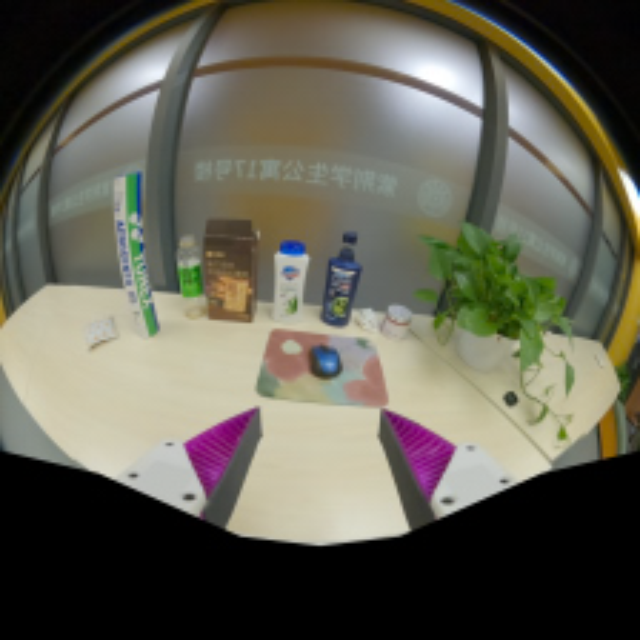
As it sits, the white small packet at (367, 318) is 3.3 centimetres tall.
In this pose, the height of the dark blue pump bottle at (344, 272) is 18.5 centimetres.
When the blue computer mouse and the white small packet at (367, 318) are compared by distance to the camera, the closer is the blue computer mouse.
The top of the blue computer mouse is 4.0 centimetres above the table.
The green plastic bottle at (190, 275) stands 20.5 centimetres high.
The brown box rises 24.4 centimetres from the table.
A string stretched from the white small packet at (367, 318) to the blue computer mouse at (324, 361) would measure 21.8 centimetres.
